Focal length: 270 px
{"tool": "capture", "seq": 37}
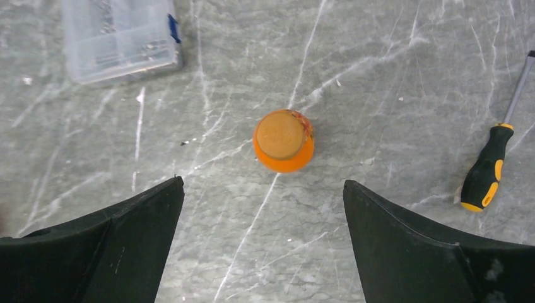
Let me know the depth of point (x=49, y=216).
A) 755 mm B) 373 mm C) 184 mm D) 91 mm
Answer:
B
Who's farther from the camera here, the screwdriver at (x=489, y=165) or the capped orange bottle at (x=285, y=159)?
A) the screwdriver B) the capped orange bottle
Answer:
A
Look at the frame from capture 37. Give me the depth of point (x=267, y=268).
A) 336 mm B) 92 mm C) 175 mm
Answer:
A
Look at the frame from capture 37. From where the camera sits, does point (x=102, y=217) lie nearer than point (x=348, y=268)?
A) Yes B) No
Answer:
A
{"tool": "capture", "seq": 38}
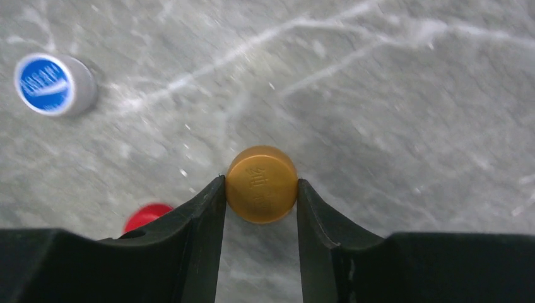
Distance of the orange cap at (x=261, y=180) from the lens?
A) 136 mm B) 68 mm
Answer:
A
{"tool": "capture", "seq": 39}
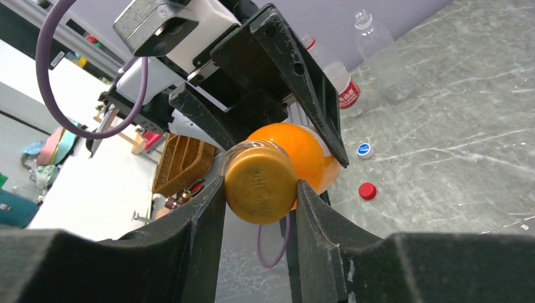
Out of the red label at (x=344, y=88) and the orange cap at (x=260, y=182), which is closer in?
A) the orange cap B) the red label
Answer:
A
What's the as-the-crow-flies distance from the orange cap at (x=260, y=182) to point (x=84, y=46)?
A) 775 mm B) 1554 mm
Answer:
A
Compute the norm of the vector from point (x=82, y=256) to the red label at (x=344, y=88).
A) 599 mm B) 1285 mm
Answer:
A
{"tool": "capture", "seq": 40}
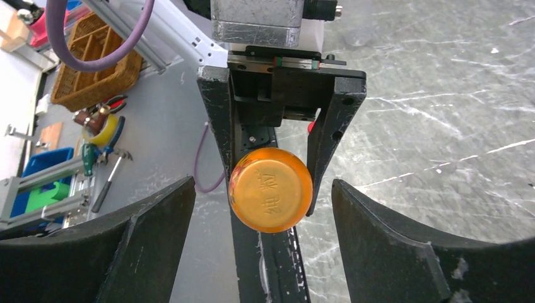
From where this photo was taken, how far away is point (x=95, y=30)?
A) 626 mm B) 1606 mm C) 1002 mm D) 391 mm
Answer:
C
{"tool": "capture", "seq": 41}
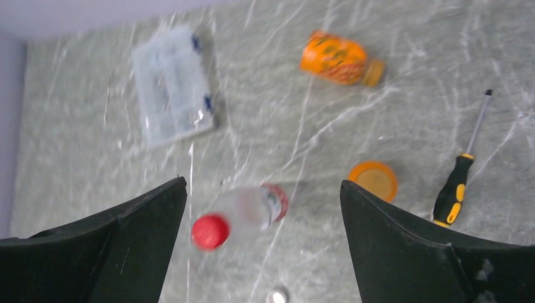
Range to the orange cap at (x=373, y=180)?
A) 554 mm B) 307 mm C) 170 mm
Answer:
B
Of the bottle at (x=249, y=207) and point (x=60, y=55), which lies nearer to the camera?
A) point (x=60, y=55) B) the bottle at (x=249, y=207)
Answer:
B
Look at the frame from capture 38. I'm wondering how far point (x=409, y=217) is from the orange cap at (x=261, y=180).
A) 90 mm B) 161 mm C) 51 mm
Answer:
A
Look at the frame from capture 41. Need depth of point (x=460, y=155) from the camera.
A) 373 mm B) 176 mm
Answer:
A
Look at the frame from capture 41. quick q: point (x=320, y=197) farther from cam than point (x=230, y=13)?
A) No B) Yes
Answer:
A
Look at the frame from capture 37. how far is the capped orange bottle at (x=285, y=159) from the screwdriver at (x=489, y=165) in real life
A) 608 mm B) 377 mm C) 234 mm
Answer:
C
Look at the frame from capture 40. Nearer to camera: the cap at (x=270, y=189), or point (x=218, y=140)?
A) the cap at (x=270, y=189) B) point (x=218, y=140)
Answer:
A
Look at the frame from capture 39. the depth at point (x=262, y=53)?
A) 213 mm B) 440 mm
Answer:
A
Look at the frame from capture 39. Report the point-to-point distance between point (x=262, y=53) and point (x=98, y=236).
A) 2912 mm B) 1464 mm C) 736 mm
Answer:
A
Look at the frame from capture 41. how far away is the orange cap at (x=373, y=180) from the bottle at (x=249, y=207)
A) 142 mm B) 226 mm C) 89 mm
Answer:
A
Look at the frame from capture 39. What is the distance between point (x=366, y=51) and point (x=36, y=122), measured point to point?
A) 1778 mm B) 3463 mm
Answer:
B
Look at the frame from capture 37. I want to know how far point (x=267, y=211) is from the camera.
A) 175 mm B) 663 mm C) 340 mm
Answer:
C
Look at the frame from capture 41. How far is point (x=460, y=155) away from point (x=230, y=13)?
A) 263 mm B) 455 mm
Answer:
B
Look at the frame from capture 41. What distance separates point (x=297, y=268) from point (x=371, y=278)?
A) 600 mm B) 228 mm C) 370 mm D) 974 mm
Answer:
C
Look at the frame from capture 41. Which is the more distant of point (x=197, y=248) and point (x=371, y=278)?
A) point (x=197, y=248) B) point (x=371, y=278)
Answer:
A
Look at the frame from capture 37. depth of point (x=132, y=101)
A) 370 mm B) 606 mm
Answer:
A
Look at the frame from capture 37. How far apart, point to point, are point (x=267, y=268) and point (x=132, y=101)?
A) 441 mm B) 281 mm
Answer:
B
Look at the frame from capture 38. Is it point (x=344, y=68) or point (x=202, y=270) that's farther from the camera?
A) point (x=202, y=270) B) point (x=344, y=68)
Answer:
B
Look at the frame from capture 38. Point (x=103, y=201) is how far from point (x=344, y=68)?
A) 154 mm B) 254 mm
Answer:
A
